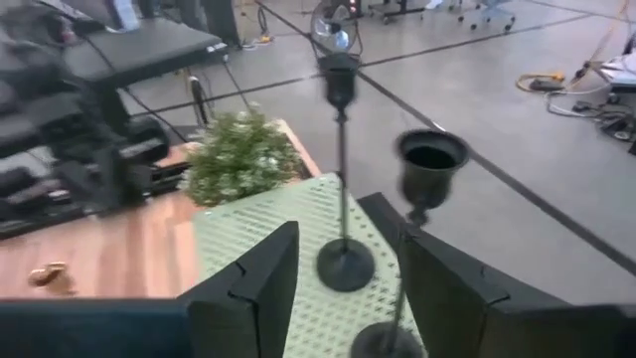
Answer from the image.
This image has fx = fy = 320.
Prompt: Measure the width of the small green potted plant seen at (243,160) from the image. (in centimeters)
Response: 15.7

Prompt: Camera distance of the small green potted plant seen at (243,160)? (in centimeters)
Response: 46.8

